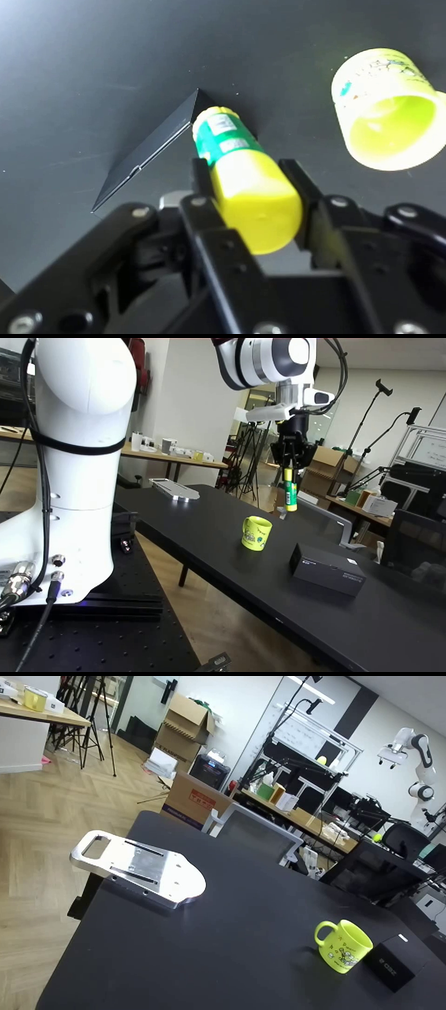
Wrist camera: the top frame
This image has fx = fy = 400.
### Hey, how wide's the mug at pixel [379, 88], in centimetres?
Approximately 12.4 cm

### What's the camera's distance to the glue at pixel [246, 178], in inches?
Approximately 5.7 in

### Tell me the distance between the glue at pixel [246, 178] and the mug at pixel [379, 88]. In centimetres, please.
Approximately 26.4 cm

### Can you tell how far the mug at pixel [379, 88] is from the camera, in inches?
Approximately 13.8 in

